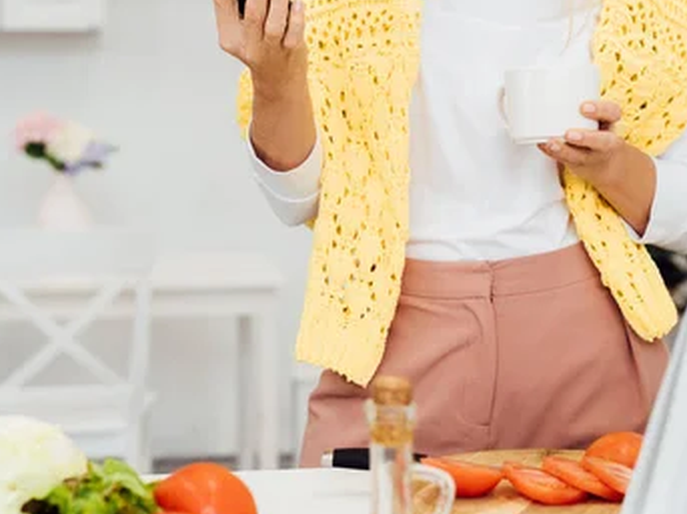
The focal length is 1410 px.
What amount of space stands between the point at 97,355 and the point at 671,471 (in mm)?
3122

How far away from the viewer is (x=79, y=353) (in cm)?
309

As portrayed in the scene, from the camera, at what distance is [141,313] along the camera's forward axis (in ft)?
10.1

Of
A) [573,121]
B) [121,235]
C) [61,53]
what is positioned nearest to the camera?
[573,121]

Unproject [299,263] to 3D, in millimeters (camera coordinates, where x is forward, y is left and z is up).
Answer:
(3947, 123, -17)

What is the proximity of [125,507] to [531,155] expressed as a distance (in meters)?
0.74

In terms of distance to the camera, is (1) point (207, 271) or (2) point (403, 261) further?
(1) point (207, 271)

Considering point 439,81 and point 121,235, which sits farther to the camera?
point 121,235

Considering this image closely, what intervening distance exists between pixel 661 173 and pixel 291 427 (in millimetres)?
2383

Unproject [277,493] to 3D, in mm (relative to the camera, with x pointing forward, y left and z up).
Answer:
(1245, 58, -207)

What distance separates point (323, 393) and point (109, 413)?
1.65m

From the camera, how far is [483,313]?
146 cm

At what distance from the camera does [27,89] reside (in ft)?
12.4

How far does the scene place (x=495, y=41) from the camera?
1529mm

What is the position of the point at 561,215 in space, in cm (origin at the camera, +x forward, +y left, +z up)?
(152, -24, 5)

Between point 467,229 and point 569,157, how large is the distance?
0.17m

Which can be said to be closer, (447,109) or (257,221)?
(447,109)

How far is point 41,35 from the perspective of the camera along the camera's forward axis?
12.3 ft

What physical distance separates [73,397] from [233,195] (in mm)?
962

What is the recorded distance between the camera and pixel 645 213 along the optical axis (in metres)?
1.52

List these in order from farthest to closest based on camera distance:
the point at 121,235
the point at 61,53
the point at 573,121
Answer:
1. the point at 61,53
2. the point at 121,235
3. the point at 573,121

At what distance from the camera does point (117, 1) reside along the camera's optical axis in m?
3.80

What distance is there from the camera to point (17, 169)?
3792 millimetres
